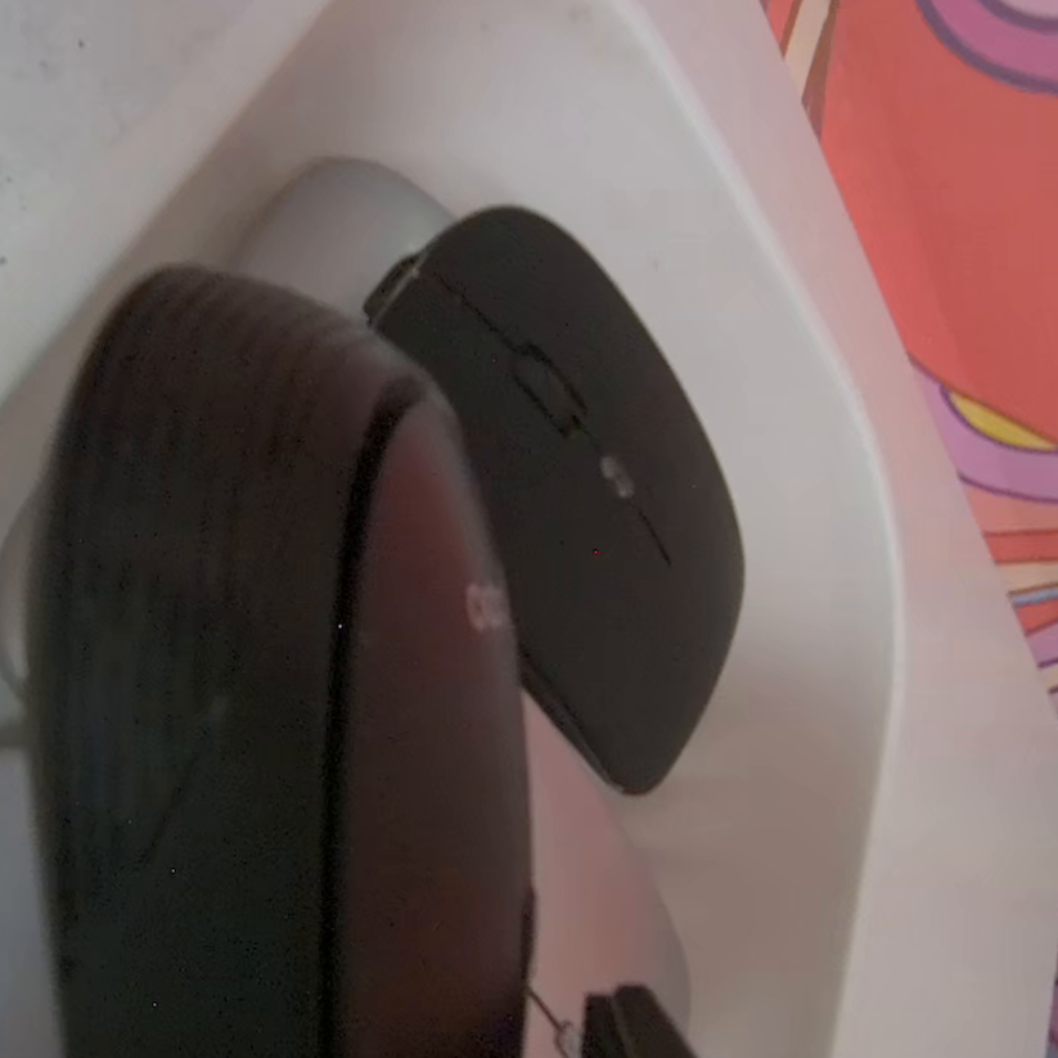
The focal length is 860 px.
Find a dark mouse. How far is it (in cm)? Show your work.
Pixel: (609, 508)
Edges: (470, 215), (688, 736)
Span in pixels = sqrt((688 - 470)^2 + (736 - 215)^2) = 565 px
True span ≈ 10.2 cm
Distance = focal length * true span / span in pixels = 860 * 10.2 / 565 = 15.5 cm
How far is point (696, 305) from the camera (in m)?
0.169
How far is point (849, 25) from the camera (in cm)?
33.8
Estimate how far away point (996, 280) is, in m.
0.371
